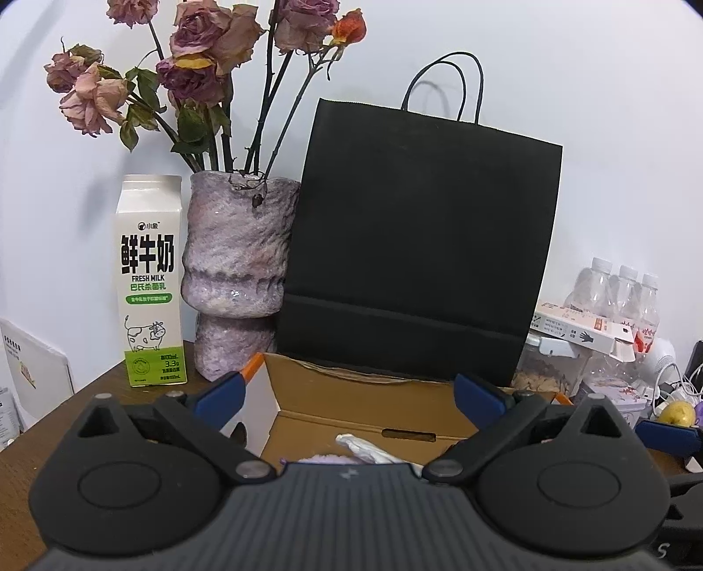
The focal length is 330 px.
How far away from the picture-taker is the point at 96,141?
16.29 inches

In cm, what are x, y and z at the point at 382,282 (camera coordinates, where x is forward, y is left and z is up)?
(31.2, -3.1, 1.0)

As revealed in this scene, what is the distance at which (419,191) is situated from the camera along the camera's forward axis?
290 mm

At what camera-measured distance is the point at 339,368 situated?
308mm

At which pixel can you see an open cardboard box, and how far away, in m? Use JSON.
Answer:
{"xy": [364, 397], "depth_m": 0.313}

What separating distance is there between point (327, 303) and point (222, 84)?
0.748ft

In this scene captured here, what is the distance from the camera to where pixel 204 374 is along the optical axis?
1.168ft

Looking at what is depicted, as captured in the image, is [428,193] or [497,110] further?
[497,110]

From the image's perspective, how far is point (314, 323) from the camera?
1.065 ft

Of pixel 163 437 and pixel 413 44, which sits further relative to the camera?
pixel 413 44

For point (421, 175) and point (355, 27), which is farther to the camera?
point (421, 175)

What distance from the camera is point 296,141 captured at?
1.295 feet

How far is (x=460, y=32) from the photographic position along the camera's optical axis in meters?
0.331

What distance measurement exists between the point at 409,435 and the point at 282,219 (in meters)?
0.260

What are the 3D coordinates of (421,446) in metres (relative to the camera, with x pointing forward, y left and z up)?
(0.305, -0.073, -0.158)

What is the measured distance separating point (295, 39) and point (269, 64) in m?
0.034

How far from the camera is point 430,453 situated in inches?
11.68

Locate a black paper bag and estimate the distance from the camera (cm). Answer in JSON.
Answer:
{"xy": [418, 245], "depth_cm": 30.1}

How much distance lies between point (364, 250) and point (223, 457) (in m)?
0.260

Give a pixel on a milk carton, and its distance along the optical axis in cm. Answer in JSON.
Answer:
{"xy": [149, 281], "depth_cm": 29.0}
